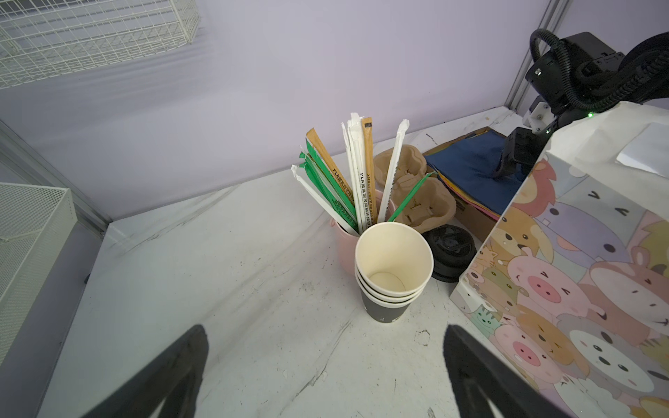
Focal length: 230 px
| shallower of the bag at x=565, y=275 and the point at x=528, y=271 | bag at x=565, y=275 |
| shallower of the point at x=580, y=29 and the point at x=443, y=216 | point at x=443, y=216 |
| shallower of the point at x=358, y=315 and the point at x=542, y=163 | point at x=542, y=163 |
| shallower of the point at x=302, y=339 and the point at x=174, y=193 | point at x=302, y=339 |
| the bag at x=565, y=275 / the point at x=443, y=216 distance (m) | 0.21 |
